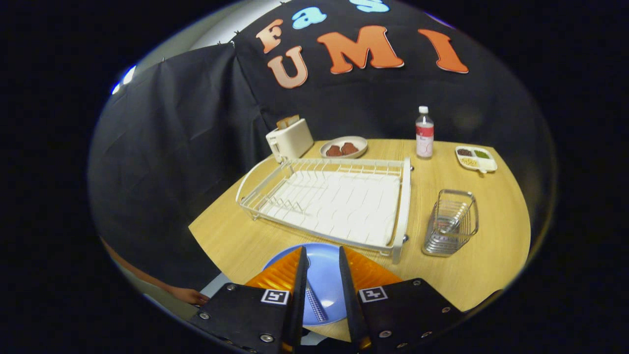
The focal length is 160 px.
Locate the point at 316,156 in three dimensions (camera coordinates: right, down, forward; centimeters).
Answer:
(-1.3, -12.9, 65.8)

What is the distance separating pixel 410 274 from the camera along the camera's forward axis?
7.24 inches

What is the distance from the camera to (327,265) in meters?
0.242

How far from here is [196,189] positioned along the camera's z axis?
2.676 feet

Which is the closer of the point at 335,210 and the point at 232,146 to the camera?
the point at 335,210

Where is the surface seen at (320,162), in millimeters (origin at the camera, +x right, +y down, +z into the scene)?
(2, -68, 455)

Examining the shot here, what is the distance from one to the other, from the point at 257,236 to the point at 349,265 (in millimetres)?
319

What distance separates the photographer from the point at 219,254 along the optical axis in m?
0.327

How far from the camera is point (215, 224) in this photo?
452mm

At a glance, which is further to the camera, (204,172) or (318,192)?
(204,172)

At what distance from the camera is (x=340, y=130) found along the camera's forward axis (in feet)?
2.547

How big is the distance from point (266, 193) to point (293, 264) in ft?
1.407

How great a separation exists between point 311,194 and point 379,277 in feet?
1.181

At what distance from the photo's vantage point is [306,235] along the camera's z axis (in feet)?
1.058

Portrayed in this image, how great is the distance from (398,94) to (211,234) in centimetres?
90.1

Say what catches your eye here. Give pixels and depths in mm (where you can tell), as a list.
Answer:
- clear bottle [424,132]
- wire basket [451,222]
- white toaster [290,138]: 605 mm
- white dish rack [329,201]: 392 mm
- shallow dish [344,146]: 624 mm
- spoon [313,304]: 181 mm

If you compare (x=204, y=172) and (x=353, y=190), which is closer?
(x=353, y=190)

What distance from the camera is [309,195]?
0.431 m
